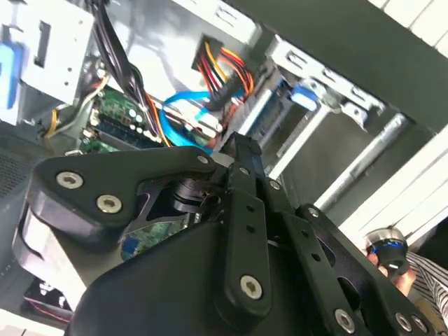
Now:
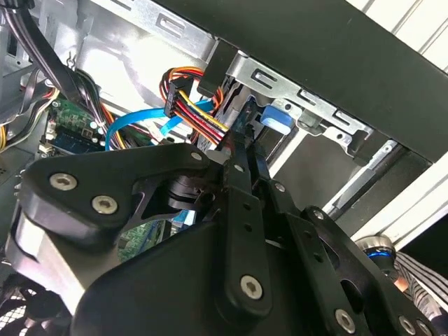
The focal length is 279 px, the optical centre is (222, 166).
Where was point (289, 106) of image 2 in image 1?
[314, 84]
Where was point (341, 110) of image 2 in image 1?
[359, 88]
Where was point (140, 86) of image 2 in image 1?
[174, 80]
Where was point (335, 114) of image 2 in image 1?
[353, 91]
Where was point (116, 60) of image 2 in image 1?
[155, 56]
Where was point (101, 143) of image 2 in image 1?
[138, 129]
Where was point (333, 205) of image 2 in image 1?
[350, 173]
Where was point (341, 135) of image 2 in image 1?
[357, 111]
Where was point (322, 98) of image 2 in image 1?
[342, 76]
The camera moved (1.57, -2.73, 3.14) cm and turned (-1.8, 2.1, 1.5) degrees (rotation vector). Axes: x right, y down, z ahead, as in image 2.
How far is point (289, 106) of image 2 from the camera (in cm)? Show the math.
In image 1: (314, 84)
Lens distortion: small
Corrected for the turn = (314, 84) rotated by (1.8, -2.1, -1.5) degrees = (301, 73)
Shift in y = 73 - 106 = -33 px
Pixels from centre = 73 - 166 = -93 px
Depth = (focal length * move down - pixels from centre * move ahead) / shift = (279 * (-2.73) - (-93) * 3.14) / (-33) = (-761.67 - (-292.02)) / (-33) = -469.65 / (-33) = 14.2 cm
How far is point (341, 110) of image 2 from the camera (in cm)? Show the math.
In image 1: (359, 88)
Lens distortion: small
Corrected for the turn = (359, 88) rotated by (1.8, -2.1, -1.5) degrees = (346, 76)
Shift in y = 76 - 110 = -34 px
Pixels from centre = 76 - 166 = -90 px
Depth = (focal length * move down - pixels from centre * move ahead) / shift = (279 * (-2.73) - (-90) * 3.14) / (-34) = (-761.67 - (-282.6)) / (-34) = -479.07 / (-34) = 14.1 cm
